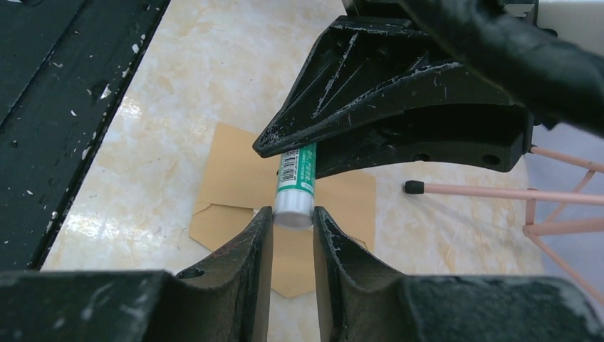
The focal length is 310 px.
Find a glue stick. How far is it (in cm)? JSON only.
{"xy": [294, 197], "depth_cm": 14.4}
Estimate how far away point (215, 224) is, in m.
0.305
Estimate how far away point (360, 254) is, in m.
0.090
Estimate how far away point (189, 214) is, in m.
0.298
